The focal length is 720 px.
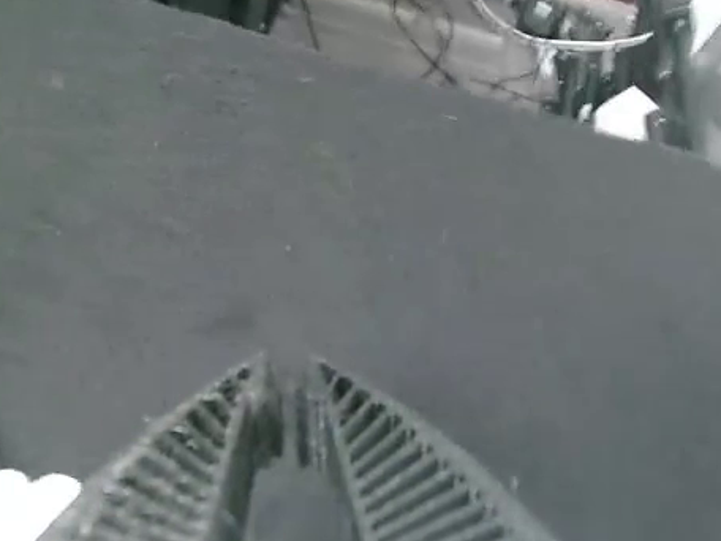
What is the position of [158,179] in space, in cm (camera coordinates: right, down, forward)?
(-5.5, -2.5, 19.4)

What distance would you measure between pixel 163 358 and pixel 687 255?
0.151 metres

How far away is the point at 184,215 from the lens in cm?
18.9

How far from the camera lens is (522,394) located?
0.178m

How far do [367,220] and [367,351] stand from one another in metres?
0.041

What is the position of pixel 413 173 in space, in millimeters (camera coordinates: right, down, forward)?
(16, -29, 212)

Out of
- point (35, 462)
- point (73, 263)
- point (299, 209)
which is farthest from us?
point (299, 209)

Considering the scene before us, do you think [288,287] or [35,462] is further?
[288,287]

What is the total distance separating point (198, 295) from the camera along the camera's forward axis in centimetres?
17.7

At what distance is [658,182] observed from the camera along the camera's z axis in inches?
8.93

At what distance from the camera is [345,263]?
0.190 metres

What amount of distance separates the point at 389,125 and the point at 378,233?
0.041 m

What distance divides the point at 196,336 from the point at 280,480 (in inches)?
1.59

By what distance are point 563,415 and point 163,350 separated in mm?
97

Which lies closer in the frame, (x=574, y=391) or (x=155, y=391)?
(x=155, y=391)

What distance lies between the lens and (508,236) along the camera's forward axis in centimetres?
20.5

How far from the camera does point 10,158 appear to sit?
0.190m

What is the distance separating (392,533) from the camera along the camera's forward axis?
0.093 metres

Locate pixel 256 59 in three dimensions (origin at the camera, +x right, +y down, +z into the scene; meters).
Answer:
(-0.033, -0.066, 0.226)

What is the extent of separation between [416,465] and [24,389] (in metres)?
0.097

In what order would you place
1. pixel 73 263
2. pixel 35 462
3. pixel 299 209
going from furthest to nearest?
pixel 299 209, pixel 73 263, pixel 35 462

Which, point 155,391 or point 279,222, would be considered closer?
point 155,391

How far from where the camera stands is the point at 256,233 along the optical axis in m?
0.190
